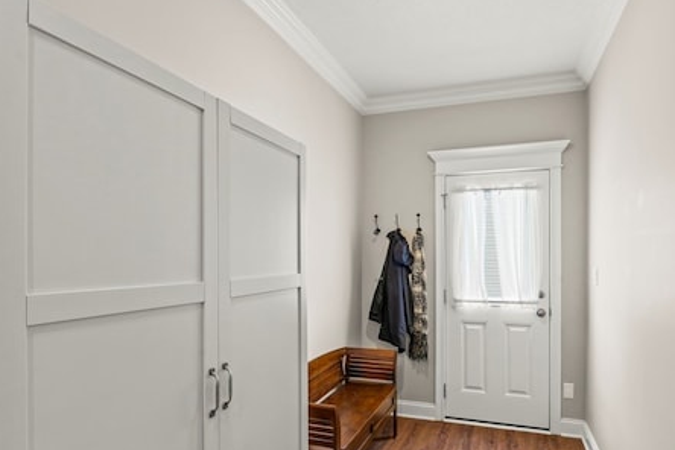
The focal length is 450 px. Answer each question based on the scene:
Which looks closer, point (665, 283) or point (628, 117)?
point (665, 283)

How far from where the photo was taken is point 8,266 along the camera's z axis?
2.44ft

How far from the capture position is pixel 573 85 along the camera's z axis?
10.8 feet

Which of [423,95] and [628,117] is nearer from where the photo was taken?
[628,117]

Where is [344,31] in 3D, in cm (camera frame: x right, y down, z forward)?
(6, -116, 280)

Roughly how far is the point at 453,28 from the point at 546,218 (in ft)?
5.15

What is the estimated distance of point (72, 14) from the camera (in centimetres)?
150

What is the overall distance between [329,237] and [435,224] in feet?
3.09

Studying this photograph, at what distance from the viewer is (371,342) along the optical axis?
374 cm

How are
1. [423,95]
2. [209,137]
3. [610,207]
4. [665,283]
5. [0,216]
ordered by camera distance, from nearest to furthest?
[0,216], [209,137], [665,283], [610,207], [423,95]

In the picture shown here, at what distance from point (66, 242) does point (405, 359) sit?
3235mm

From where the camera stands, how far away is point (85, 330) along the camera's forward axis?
87 centimetres

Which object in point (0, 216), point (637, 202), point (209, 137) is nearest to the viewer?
point (0, 216)

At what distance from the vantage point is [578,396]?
3137mm

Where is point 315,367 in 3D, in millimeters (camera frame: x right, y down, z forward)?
(-132, 921, 2850)

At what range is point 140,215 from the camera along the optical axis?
0.99 meters

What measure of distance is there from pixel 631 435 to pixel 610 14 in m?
2.17

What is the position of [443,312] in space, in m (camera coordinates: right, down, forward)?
(0.88, 0.73, 3.58)

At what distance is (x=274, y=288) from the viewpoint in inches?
56.9

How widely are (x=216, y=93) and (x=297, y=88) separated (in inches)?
33.4

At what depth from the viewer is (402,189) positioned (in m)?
3.80

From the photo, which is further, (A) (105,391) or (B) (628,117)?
(B) (628,117)

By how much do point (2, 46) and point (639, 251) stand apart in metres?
2.18
